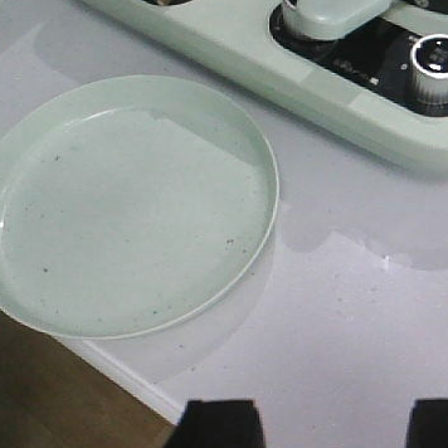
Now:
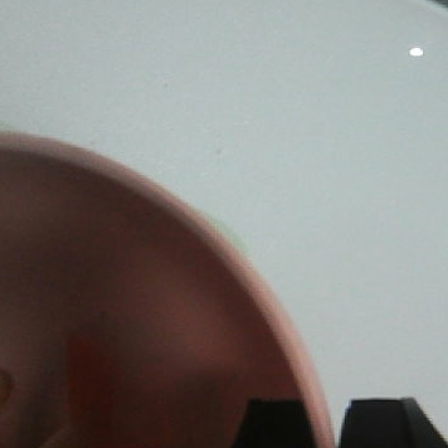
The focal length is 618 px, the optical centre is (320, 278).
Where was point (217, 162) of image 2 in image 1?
out of view
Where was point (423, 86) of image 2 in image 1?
out of view
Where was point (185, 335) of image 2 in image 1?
out of view
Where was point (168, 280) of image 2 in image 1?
out of view
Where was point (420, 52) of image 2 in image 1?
out of view
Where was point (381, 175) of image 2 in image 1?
out of view
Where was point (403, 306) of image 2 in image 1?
out of view
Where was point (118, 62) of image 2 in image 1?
out of view
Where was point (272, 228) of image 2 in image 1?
out of view
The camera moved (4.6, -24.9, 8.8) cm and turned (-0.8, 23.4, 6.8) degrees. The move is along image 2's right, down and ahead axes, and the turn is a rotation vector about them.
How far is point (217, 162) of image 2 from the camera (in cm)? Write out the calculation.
Match in image 1: out of view, so can't triangulate
Depth ≈ 46.3 cm
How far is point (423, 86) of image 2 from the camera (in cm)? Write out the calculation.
Match in image 1: out of view, so can't triangulate
Depth ≈ 57.0 cm
